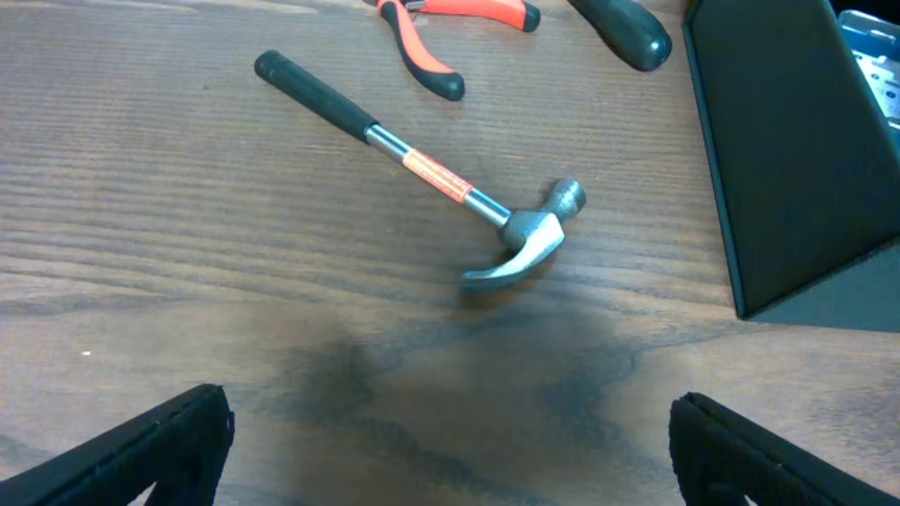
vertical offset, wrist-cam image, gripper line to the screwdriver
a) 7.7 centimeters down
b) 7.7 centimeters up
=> b
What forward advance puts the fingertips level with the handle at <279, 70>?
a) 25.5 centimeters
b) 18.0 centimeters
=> b
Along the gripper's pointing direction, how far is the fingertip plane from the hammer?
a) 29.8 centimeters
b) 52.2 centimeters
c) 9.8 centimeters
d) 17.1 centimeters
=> c
